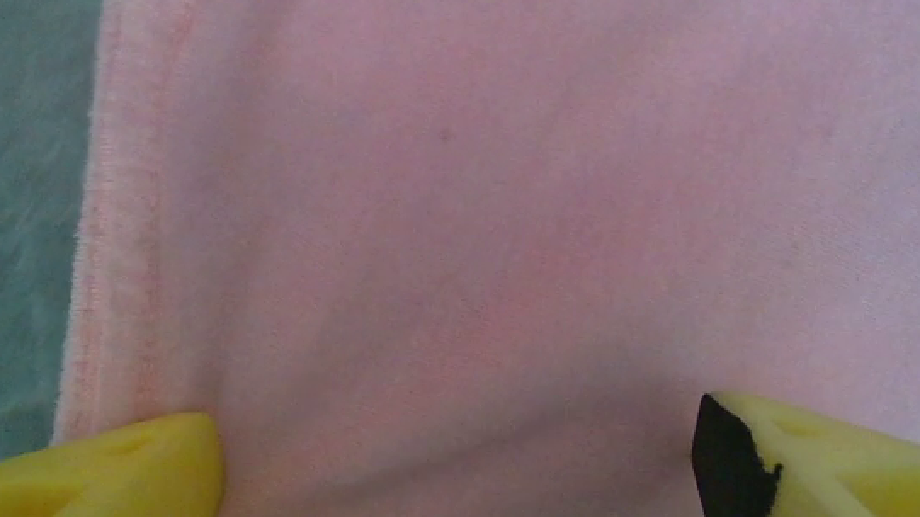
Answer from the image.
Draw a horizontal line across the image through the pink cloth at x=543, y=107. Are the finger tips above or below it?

The finger tips appear below the pink cloth at x=543, y=107 in the image.

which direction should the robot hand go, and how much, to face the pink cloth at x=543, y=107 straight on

0.013 m right and 0.039 m up should do it.

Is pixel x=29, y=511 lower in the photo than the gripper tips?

Yes.

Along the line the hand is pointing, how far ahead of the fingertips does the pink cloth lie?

Close to 0.025 m.

